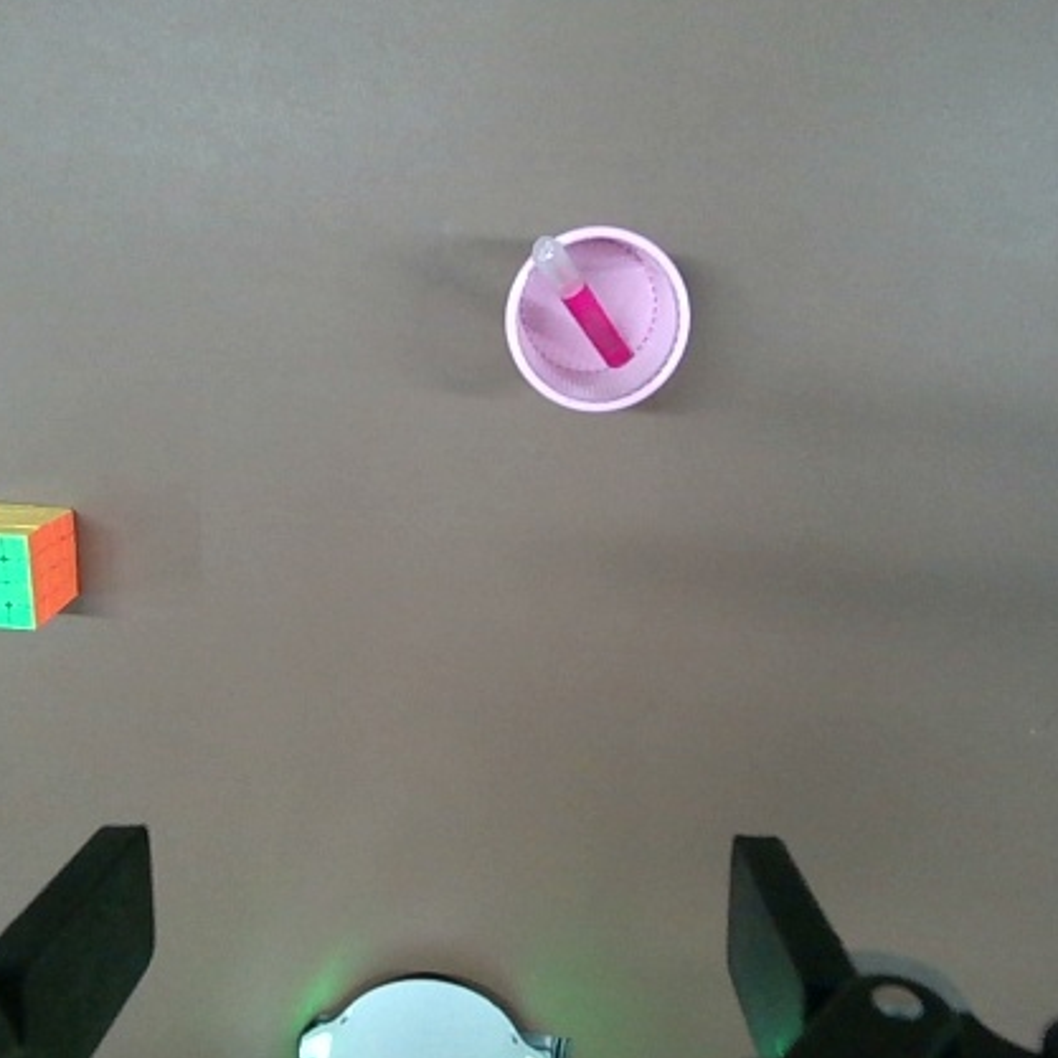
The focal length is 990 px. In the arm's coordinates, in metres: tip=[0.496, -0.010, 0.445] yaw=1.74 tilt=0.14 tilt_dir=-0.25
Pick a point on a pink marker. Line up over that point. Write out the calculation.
Pink marker: at (554, 262)
Going straight down, the gripper lands at: (526, 461)
Gap right in the picture ≈ 0.019 m
Gap up in the picture ≈ 0.113 m
Picture right, in the arm's axes = (cos(yaw), sin(yaw)) = (cos(1.74), sin(1.74)) = (-0.168, 0.986)
Picture up, in the arm's axes = (-sin(yaw), cos(yaw)) = (-0.986, -0.168)
Move = gap right × picture right + gap up × picture up = 0.019 × (-0.168, 0.986) + 0.113 × (-0.986, -0.168) = (-0.115, 0.000) m
Target = tip + move = (0.496, -0.010) + (-0.115, 0.000) = (0.381, -0.010) m
Length of the move = √((-0.115)² + 0.000²) = 0.115 m
Already lined up (within 0.02 m)? 0.115 ≥ 0.02, so no
